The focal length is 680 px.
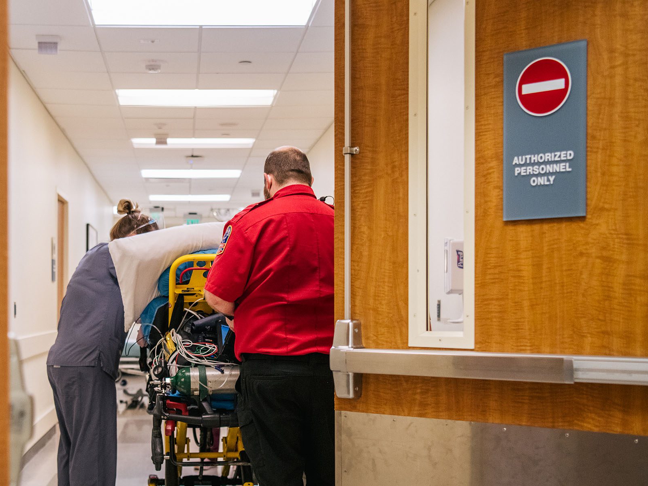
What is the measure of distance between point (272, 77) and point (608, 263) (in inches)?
182

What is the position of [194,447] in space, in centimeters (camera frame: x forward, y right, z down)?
(538, -103, 162)

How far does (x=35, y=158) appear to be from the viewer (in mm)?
6330

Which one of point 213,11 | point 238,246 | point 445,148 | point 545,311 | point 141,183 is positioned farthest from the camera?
point 141,183

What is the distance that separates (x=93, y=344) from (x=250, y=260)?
1133mm

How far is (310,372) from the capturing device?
7.83 feet

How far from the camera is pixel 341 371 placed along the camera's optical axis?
2011 mm

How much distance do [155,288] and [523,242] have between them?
6.53ft

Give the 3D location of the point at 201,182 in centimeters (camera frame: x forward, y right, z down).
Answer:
(1157, -208, -104)

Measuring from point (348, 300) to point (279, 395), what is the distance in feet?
1.74

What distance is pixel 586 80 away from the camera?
1.82 metres

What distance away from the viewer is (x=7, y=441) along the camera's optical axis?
2.74 feet

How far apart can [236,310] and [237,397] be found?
621mm

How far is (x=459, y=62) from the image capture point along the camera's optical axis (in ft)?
12.5

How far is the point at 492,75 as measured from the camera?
1940 millimetres

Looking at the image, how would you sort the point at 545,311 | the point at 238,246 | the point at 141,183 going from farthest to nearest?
the point at 141,183 → the point at 238,246 → the point at 545,311

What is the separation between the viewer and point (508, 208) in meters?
1.89

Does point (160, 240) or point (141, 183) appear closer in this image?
point (160, 240)

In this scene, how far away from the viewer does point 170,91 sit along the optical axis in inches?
254

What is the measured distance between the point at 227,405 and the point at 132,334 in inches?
267

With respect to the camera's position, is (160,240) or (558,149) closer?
(558,149)

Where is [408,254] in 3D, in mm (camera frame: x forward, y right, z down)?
(2037, 253, 33)

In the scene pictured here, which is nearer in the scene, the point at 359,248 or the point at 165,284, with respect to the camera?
the point at 359,248
